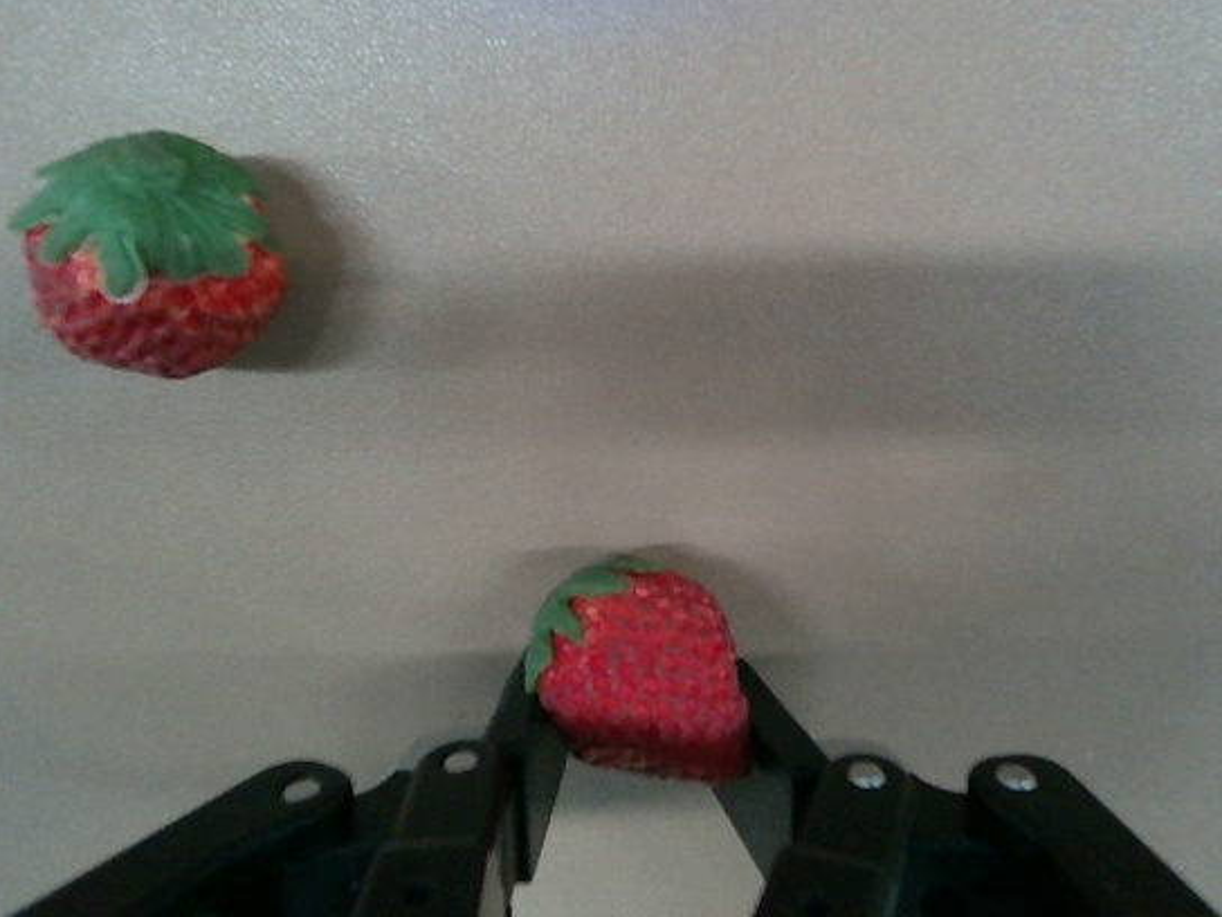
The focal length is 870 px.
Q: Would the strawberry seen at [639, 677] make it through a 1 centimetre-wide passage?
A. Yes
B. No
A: B
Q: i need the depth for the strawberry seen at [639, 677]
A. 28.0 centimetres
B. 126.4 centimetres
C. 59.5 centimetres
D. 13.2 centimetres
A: D
